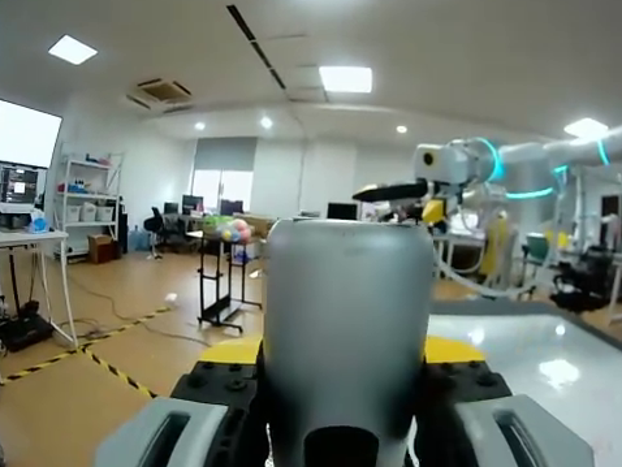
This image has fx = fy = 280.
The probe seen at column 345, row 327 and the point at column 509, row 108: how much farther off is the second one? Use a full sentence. The point at column 509, row 108 is farther from the camera than the probe seen at column 345, row 327 by 8.8ft.
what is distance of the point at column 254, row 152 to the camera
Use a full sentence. From the viewpoint of this photo, the point at column 254, row 152 is 16.3ft away.
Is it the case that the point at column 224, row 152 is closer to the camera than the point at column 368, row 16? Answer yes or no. No
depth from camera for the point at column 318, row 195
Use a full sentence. The picture puts the point at column 318, row 195 at a depth of 15.6ft.
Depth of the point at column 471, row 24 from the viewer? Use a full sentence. As far as I can tell, the point at column 471, row 24 is 4.8ft from the camera.
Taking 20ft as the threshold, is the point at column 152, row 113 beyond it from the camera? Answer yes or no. No
